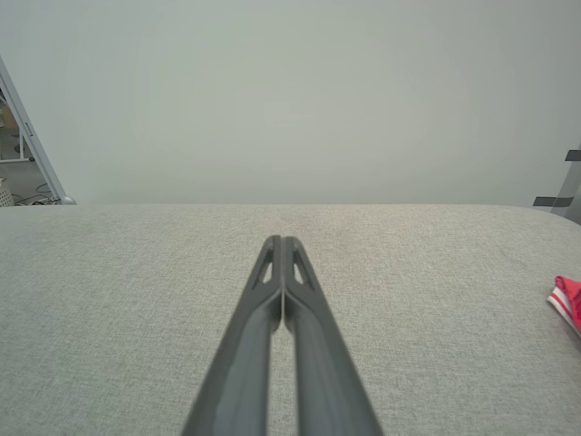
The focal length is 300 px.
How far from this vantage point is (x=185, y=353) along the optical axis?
23.1 cm

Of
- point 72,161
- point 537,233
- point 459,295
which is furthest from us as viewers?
point 72,161

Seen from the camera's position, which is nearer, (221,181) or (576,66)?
(576,66)

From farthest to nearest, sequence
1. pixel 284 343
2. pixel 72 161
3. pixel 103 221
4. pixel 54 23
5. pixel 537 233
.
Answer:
pixel 72 161, pixel 54 23, pixel 103 221, pixel 537 233, pixel 284 343

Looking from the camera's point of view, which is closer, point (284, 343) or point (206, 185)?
point (284, 343)

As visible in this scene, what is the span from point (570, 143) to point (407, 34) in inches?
13.54

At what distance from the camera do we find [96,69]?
0.596m

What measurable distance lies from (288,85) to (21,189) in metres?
1.807

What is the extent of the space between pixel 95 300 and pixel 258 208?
0.806 feet

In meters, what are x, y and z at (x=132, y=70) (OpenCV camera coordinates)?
(-0.326, -0.305, 0.585)

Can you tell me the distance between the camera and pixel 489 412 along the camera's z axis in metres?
0.195

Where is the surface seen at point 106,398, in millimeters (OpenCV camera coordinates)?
(-133, 131, 203)

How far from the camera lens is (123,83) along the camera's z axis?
23.71 inches

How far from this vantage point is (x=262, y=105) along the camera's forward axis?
1.905 ft

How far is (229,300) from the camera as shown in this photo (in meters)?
0.277

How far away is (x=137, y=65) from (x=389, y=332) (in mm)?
653

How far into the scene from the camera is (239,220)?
41.3cm

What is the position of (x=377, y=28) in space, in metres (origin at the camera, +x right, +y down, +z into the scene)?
(0.141, -0.307, 0.483)

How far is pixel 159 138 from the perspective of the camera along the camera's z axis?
2.162 ft

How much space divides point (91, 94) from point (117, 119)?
76mm

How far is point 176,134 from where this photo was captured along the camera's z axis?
64.7cm

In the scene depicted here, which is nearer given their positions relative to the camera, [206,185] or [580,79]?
[580,79]

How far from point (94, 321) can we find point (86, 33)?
1.978ft
